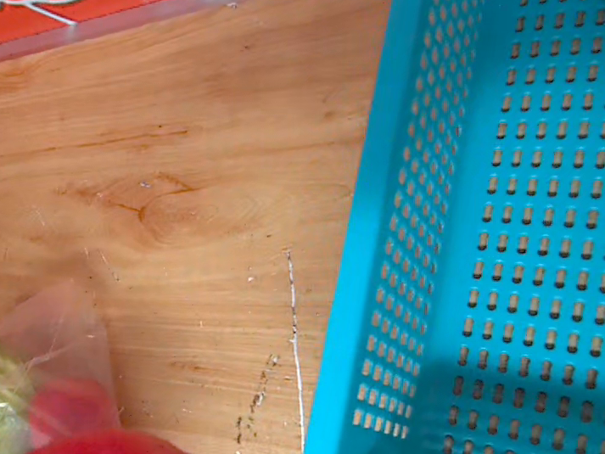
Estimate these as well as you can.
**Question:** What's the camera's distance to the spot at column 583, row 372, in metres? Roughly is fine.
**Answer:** 0.34

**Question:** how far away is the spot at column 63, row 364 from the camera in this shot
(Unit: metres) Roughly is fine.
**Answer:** 0.36

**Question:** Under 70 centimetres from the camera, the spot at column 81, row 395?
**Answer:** Yes

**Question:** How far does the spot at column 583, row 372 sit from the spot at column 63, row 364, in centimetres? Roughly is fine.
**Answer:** 29

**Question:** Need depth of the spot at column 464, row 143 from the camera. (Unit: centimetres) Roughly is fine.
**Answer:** 39

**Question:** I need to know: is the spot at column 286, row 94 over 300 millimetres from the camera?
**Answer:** Yes

